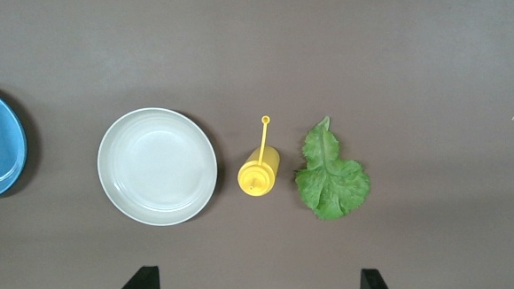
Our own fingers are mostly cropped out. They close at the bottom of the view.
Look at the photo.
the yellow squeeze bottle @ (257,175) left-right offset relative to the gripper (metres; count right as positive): -0.022
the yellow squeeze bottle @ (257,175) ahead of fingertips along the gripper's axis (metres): 0.269
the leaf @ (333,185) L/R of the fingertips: right
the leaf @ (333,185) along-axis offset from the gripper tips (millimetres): 407
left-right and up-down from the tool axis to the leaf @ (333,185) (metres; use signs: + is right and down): 0.094, 0.044
